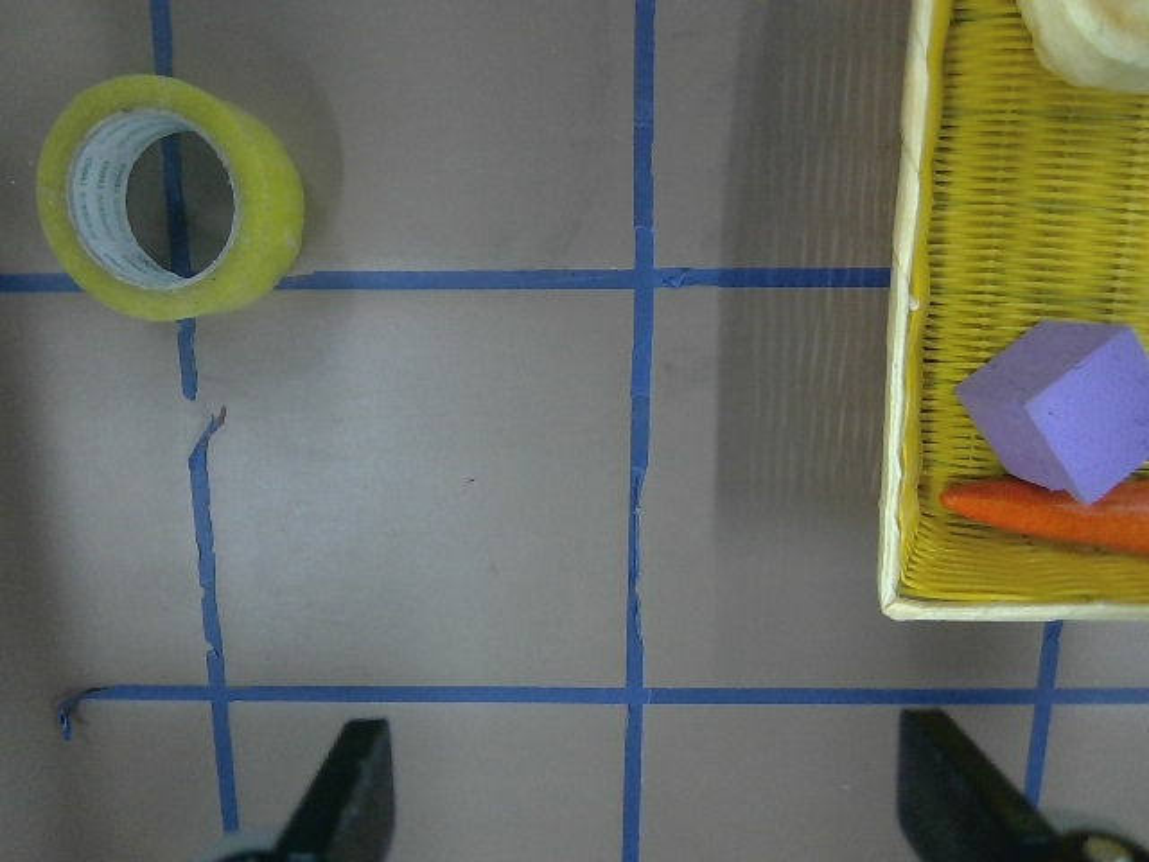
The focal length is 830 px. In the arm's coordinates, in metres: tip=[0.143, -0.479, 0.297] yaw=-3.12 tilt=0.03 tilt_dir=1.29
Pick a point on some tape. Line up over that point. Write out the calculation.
Tape: at (117, 117)
Spot straight below the gripper: (609, 466)
Gap right in the picture ~ -0.225 m
Gap up in the picture ~ 0.178 m
Picture right, in the arm's axes = (cos(yaw), sin(yaw)) = (cos(-3.12), sin(-3.12)) = (-1.000, -0.022)
Picture up, in the arm's axes = (-sin(yaw), cos(yaw)) = (0.022, -1.000)
Move = gap right * picture right + gap up * picture up = -0.225 * (-1.000, -0.022) + 0.178 * (0.022, -1.000) = (0.229, -0.173) m
New position = tip + move = (0.143, -0.479) + (0.229, -0.173) = (0.372, -0.652) m
Length of the move = sqrt(0.229**2 + (-0.173)**2) = 0.287 m
Lined up to begin with (within 0.02 m)? 0.287 >= 0.02, so no
